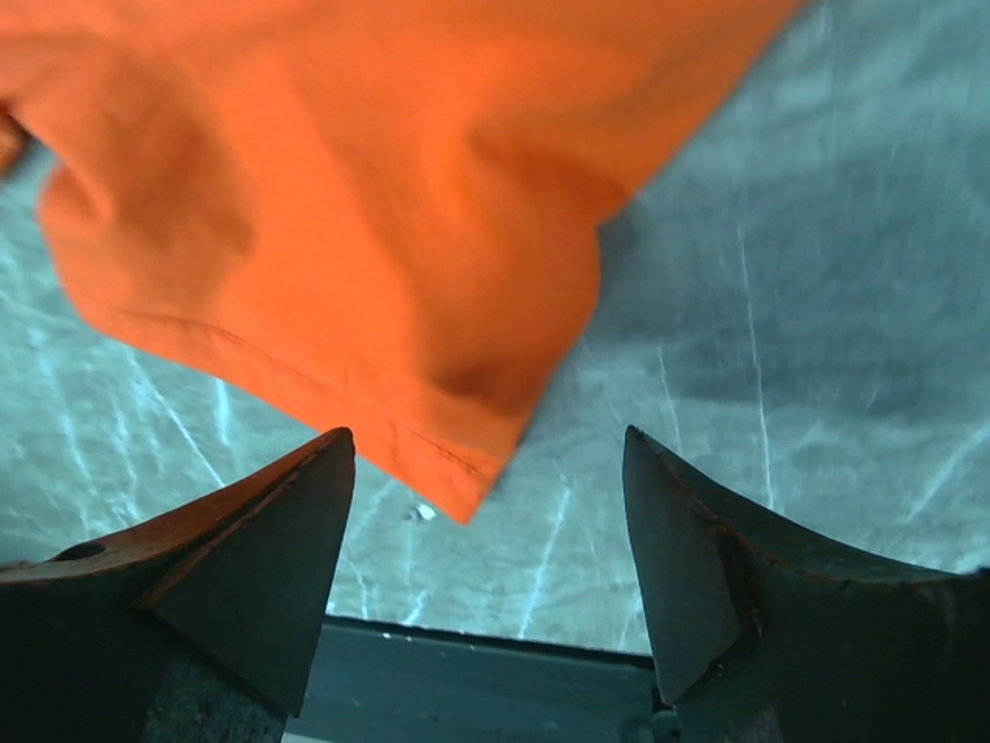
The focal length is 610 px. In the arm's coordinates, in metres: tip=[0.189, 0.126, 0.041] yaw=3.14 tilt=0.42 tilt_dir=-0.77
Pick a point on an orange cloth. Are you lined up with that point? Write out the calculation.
Orange cloth: at (334, 205)
Going straight down, the gripper lands at: (512, 393)
Gap right in the image: about -0.047 m
Gap up in the image: about 0.048 m
Image right, in the arm's axes = (cos(yaw), sin(yaw)) = (cos(3.14), sin(3.14)) = (-1.000, 0.002)
Image up, in the arm's axes = (-sin(yaw), cos(yaw)) = (-0.002, -1.000)
Move = gap right * image right + gap up * image up = -0.047 * (-1.000, 0.002) + 0.048 * (-0.002, -1.000) = (0.047, -0.048) m
New position = tip + move = (0.189, 0.126) + (0.047, -0.048) = (0.236, 0.078) m
Distance to move = sqrt(0.047^2 + (-0.048)^2) = 0.067 m
Lined up (within 0.02 m)? 0.067 >= 0.02, so no
